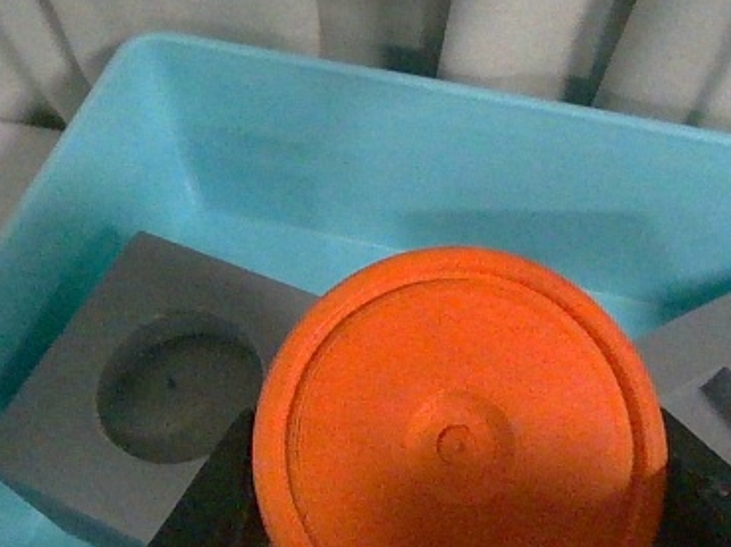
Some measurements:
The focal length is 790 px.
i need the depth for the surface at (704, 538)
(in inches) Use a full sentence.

Seen from the camera, the surface at (704, 538) lies at a depth of 3 inches.

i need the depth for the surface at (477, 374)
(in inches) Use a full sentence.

Seen from the camera, the surface at (477, 374) lies at a depth of 3 inches.

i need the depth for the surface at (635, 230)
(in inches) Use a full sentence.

Seen from the camera, the surface at (635, 230) lies at a depth of 12 inches.

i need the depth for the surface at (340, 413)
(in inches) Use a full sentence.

Seen from the camera, the surface at (340, 413) lies at a depth of 3 inches.

